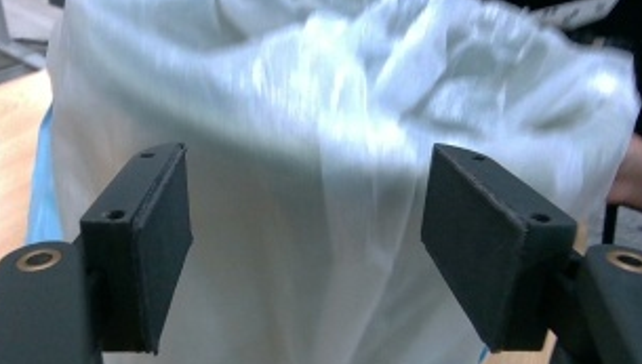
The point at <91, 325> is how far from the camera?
Approximately 2.4 in.
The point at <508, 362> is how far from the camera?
Approximately 12.4 in.
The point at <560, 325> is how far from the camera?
Approximately 3.1 in.
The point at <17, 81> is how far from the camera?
Approximately 19.0 in.
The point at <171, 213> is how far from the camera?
Approximately 3.6 in.
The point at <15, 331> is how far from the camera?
Approximately 2.1 in.
